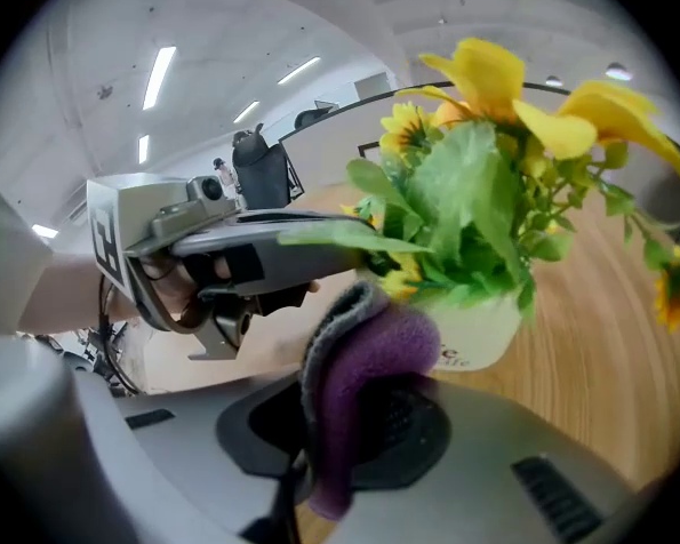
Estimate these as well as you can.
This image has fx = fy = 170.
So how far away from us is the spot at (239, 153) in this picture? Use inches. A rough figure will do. About 32 in
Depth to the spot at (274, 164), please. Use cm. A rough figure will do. About 77 cm
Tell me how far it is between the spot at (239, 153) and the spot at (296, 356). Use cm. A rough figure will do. About 116 cm
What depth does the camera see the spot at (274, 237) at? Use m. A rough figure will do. About 0.08 m
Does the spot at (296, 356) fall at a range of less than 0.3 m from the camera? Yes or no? Yes
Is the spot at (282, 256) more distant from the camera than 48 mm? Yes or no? Yes
